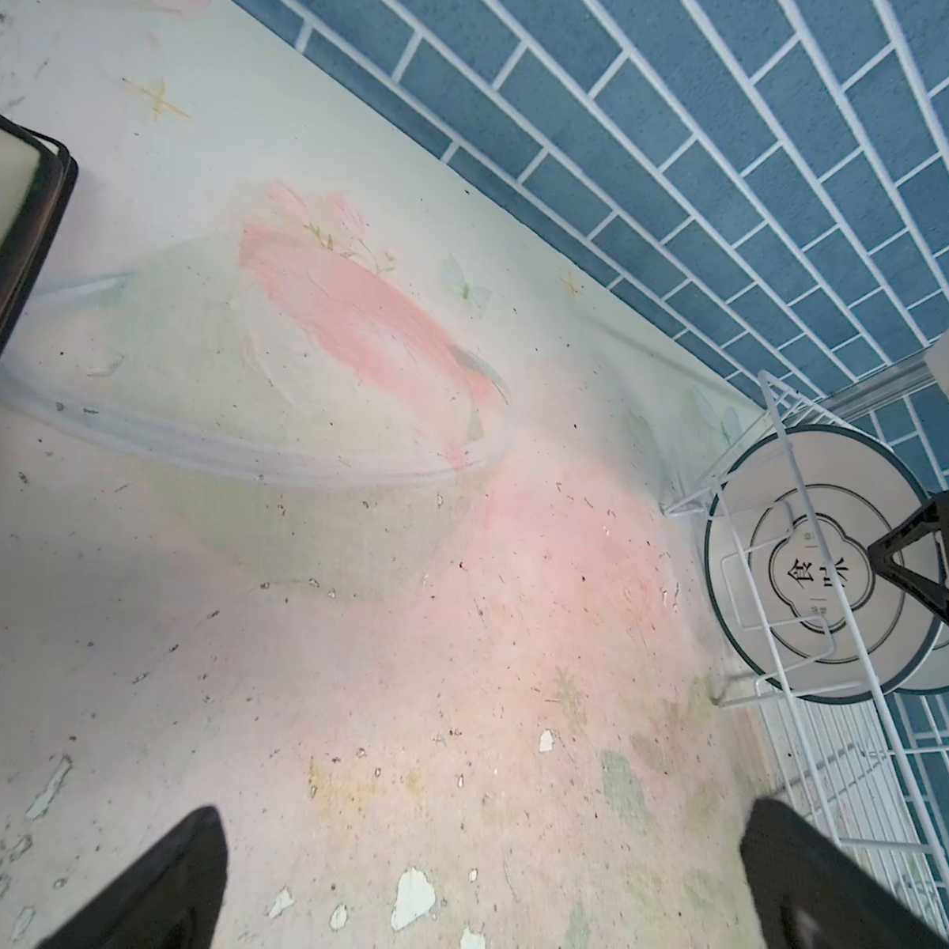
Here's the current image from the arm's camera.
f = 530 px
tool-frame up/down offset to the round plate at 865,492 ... 51 millimeters down
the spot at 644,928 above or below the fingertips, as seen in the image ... below
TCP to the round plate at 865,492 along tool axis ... 249 millimeters
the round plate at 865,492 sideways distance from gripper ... 250 millimeters right
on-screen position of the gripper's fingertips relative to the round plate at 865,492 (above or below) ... below
